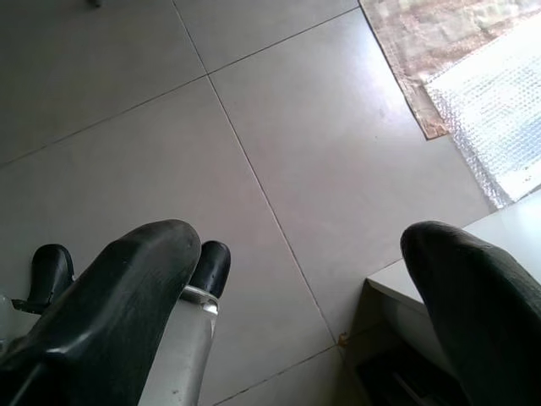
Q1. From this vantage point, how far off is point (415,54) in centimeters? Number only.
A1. 70.0

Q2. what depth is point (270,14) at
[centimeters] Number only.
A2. 69.9

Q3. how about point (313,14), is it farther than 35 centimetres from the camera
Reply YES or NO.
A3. YES

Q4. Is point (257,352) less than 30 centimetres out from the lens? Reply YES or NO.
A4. NO

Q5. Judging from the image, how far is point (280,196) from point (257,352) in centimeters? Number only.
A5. 30.0

